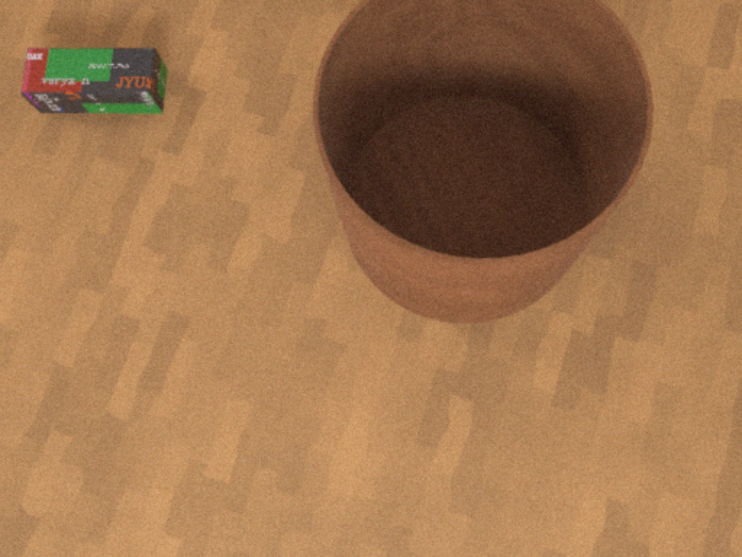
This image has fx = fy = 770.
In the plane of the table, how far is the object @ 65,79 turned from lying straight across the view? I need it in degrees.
2 deg
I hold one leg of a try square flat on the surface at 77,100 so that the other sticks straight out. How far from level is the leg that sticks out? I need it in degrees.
1 deg
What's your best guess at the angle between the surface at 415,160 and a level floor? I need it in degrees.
0 deg
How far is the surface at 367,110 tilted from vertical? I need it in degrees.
1 deg
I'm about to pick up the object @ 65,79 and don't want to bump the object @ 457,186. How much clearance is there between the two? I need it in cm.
10.9 cm
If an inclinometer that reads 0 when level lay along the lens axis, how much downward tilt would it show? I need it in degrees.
75 deg
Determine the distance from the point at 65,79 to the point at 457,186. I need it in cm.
21.3 cm
